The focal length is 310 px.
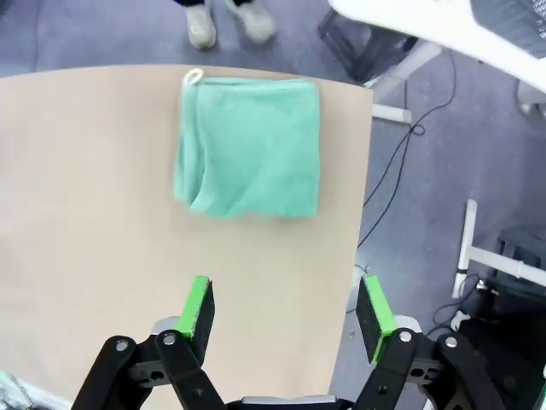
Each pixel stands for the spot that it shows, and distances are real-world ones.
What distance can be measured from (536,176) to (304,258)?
1837 mm

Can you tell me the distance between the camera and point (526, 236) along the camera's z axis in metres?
1.18

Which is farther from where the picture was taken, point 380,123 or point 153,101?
point 380,123

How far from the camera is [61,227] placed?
39.2 cm

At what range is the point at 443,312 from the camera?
1.39 metres

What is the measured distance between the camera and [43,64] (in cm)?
119.2

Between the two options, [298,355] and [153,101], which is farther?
[298,355]

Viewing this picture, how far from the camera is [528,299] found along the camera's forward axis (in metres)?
1.07

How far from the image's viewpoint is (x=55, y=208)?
1.277ft

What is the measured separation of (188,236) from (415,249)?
4.110ft

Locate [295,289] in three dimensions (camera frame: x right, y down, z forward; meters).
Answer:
(0.029, 0.109, 0.415)

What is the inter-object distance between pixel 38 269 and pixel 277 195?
1.336 ft

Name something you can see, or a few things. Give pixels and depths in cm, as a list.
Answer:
- green towel (249, 145): 36.4 cm

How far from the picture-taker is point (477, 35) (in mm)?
407

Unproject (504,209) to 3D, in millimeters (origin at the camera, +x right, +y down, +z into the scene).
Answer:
(1274, -7, 1372)

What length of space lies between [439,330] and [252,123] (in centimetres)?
156.6

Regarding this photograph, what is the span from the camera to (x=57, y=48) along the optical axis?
46.87 inches

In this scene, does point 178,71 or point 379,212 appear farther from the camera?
point 379,212
